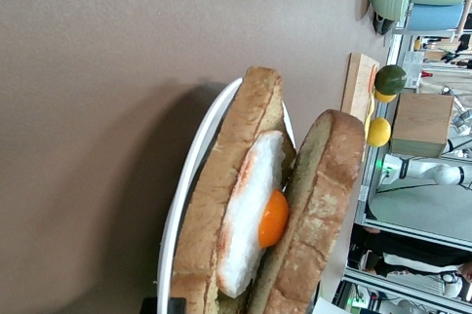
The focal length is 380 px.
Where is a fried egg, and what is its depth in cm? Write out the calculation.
Pixel: (256, 212)
Edges: (229, 295), (282, 137)
Apparent size = sqrt((282 - 229)^2 + (295 - 137)^2) = 167 px
Actual size: about 8.6 cm
Distance = focal length * actual size / apparent size = 380 * 8.6 / 167 = 19.6 cm
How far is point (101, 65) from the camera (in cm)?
14.4
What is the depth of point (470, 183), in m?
2.268
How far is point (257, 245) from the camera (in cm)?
19.1
